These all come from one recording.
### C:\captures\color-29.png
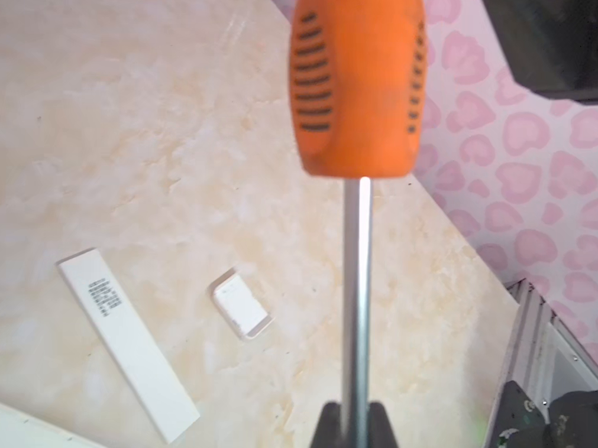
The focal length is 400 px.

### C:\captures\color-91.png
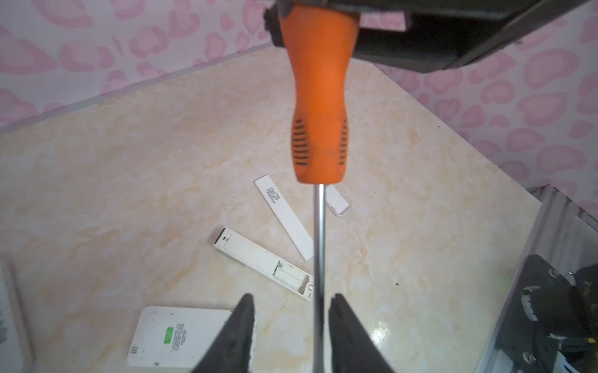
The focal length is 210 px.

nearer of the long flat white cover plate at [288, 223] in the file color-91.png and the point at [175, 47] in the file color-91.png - The long flat white cover plate at [288, 223] in the file color-91.png
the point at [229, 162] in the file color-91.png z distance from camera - 14.9 inches
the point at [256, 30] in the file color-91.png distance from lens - 21.6 inches
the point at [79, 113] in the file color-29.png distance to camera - 16.0 inches
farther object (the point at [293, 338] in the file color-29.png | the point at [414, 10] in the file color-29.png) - The point at [293, 338] in the file color-29.png
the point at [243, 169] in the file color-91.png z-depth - 14.9 inches
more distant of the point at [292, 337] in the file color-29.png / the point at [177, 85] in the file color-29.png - The point at [177, 85] in the file color-29.png
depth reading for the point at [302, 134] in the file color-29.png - 2.7 inches
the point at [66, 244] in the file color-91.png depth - 11.0 inches
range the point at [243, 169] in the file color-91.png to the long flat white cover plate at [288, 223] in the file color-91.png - 4.9 inches
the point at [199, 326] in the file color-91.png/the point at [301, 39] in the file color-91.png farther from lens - The point at [199, 326] in the file color-91.png
